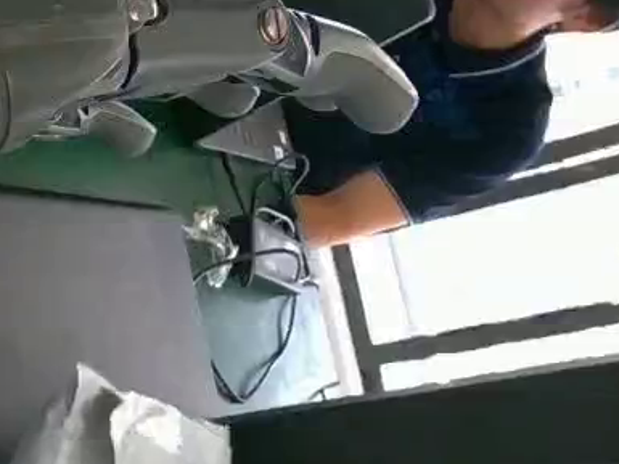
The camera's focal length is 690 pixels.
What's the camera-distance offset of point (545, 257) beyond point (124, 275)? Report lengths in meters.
approx. 1.97 m
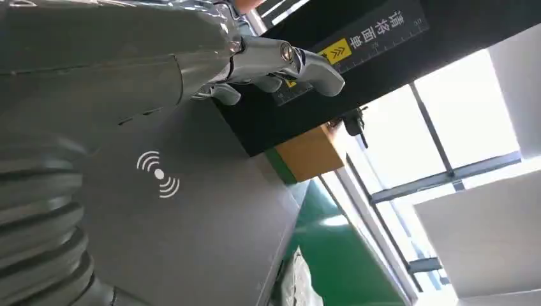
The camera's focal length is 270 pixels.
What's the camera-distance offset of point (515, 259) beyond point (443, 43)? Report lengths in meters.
approx. 1.57 m
